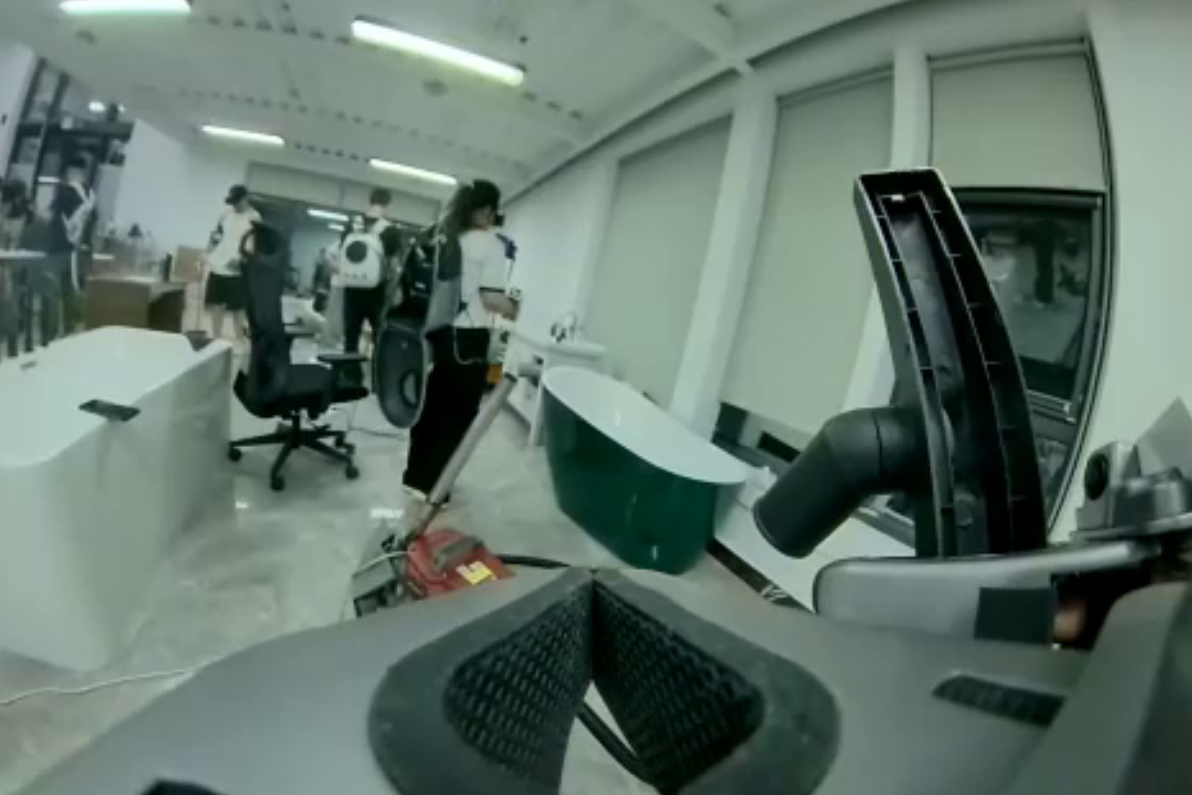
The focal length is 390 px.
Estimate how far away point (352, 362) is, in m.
1.656
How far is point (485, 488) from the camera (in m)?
2.013
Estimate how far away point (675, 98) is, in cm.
252.6
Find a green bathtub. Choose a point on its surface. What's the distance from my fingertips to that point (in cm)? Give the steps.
Where the fingertips would meet: pixel (614, 554), depth ≈ 11.0 cm
Green bathtub: pixel (644, 473), depth ≈ 151.9 cm
Ahead = object depth - fingertip depth = 151.9 - 11.0 = 140.9 cm
Right of the fingertips ≈ 22.2 cm
Down from the fingertips ≈ 33.5 cm
Straight-line distance = √(ahead² + right² + down²) = √(140.9² + 22.2² + 33.5²) = 146.5 cm
